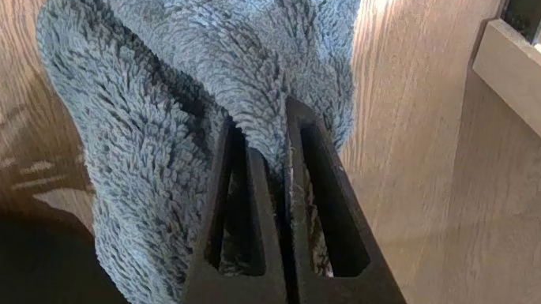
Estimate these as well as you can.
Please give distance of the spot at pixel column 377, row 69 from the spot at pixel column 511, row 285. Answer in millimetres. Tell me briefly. About 639 millimeters apart.
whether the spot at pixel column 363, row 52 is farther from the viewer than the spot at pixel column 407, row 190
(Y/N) N
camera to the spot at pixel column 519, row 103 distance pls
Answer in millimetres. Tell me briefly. 496 millimeters.
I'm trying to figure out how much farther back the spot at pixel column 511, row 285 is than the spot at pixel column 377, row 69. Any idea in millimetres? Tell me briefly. The gap is 436 millimeters.
